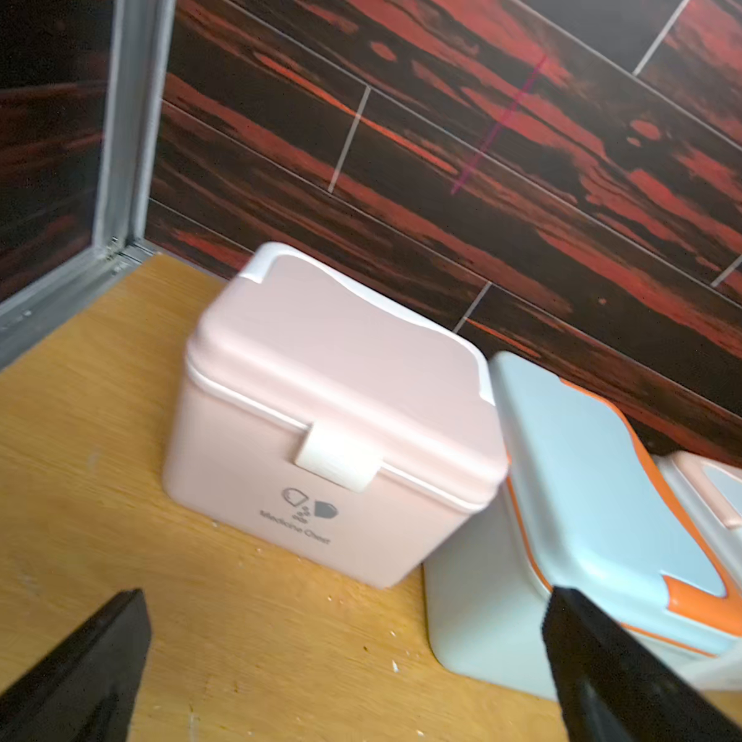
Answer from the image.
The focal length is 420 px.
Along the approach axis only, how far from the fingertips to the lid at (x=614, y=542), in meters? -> Approx. 0.119 meters
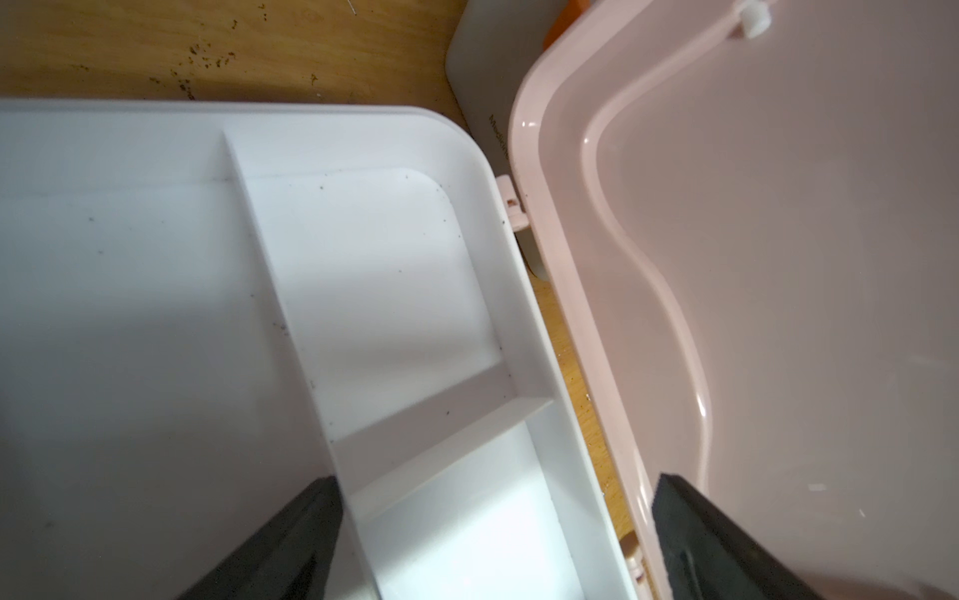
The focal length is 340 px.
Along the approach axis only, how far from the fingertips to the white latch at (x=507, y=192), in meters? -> Approx. 0.072 meters
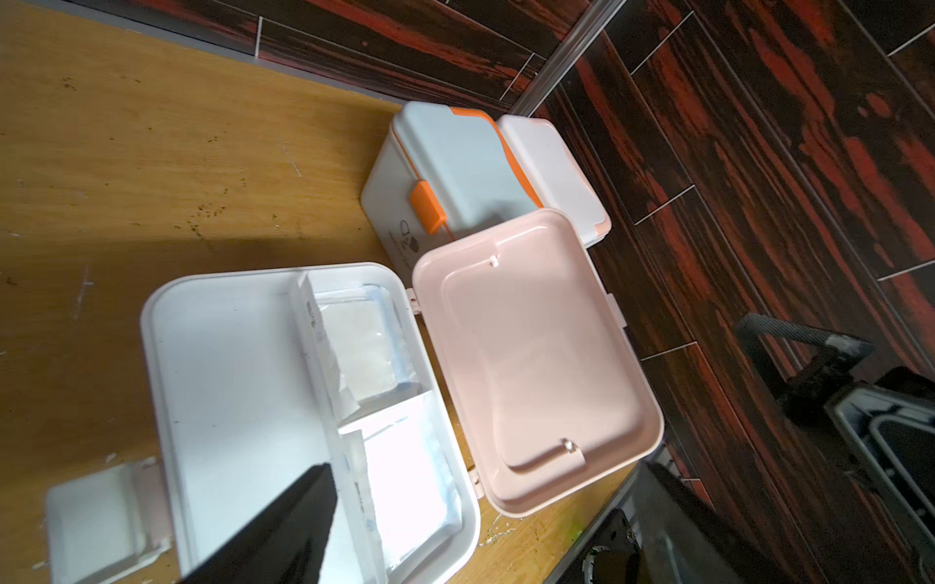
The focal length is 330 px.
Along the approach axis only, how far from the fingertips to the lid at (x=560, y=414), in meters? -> Approx. 0.156 meters
